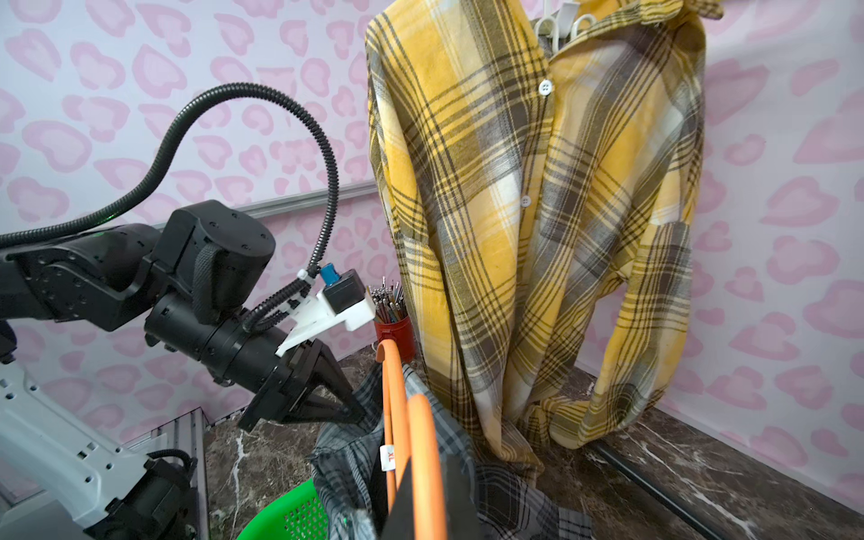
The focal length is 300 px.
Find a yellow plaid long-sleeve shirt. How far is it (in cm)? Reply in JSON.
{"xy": [541, 190], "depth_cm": 35.1}
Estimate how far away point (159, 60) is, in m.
0.531
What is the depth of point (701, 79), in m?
0.316
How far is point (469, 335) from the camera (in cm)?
34.3
